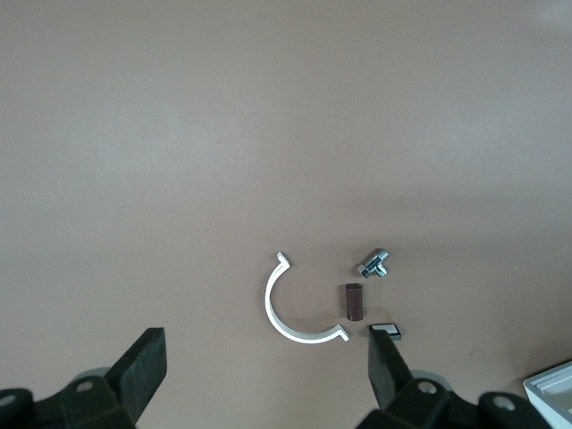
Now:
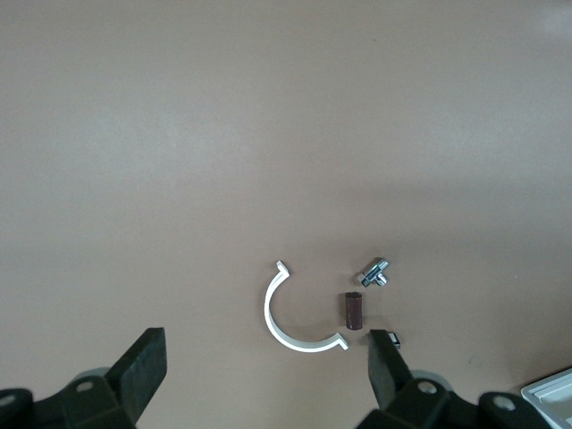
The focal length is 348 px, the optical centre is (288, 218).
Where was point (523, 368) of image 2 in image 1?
[525, 360]
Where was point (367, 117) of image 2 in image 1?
[366, 108]
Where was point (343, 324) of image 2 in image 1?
[344, 316]
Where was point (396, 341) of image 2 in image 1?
[397, 333]
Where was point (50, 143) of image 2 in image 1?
[53, 136]
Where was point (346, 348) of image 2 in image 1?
[347, 339]
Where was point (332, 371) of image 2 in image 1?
[333, 363]
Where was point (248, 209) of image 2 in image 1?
[248, 201]
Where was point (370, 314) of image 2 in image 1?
[370, 305]
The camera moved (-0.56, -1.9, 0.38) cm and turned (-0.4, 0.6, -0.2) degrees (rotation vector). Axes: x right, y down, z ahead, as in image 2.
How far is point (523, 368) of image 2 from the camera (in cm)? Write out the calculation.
Same point in image 1: (525, 360)
Lens distortion: small
Without the rotation = (525, 360) rotated by (0.4, -0.6, 0.2) degrees = (519, 357)
Parallax in y = 357 - 368 = -11 px
Pixels from centre = 357 - 218 = 139 px
Depth = (focal length * move down - pixels from centre * move ahead) / parallax = (348 * (-1.9) - 139 * 0.38) / (-11) = (-661.2 - 52.82) / (-11) = -714.02 / (-11) = 64.9 cm
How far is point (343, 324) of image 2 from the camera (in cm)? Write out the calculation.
Same point in image 1: (344, 316)
Lens distortion: small
Without the rotation = (344, 316) rotated by (0.4, -0.6, 0.2) degrees = (340, 313)
Parallax in y = 313 - 324 = -11 px
Pixels from centre = 313 - 218 = 95 px
Depth = (focal length * move down - pixels from centre * move ahead) / parallax = (348 * (-1.9) - 95 * 0.38) / (-11) = (-661.2 - 36.1) / (-11) = -697.3 / (-11) = 63.4 cm
